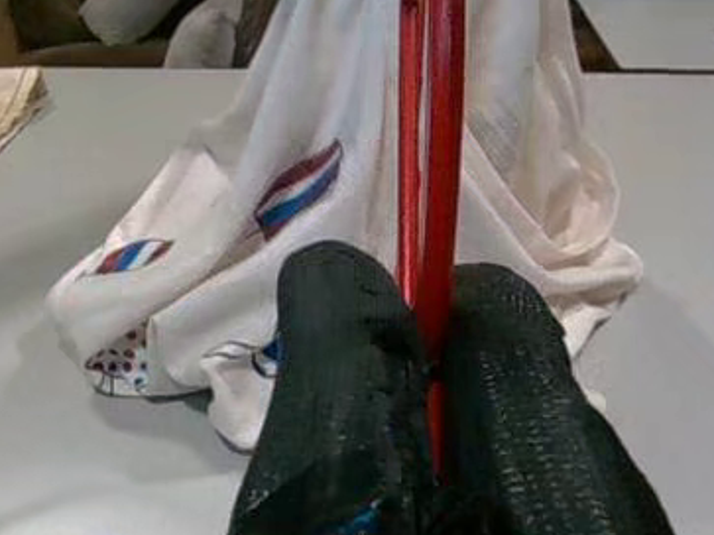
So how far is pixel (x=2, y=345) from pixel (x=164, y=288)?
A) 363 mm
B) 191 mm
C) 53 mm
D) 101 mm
D
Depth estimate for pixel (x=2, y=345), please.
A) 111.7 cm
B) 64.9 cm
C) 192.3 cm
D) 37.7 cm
D
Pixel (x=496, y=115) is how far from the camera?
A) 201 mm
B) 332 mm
B
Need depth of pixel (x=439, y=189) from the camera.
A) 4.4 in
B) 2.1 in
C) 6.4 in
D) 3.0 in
D
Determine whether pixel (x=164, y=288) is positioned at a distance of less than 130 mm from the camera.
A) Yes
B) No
B
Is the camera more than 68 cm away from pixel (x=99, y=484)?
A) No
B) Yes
A
